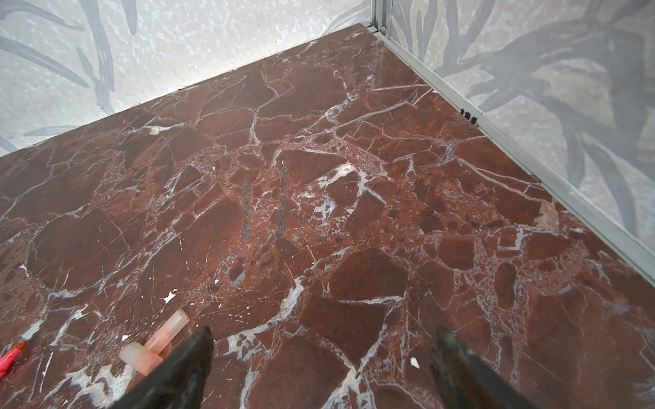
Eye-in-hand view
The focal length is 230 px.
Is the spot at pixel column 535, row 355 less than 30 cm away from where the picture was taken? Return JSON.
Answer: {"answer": true}
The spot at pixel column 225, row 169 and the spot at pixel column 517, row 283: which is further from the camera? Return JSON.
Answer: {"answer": "spot at pixel column 225, row 169"}
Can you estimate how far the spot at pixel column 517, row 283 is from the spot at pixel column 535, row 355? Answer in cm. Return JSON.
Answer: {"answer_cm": 5.1}
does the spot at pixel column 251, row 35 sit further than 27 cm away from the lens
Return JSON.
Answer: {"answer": true}
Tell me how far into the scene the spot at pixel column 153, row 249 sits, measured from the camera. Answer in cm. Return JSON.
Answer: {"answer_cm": 27.7}
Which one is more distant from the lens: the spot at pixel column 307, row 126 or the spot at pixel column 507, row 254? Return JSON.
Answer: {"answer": "spot at pixel column 307, row 126"}
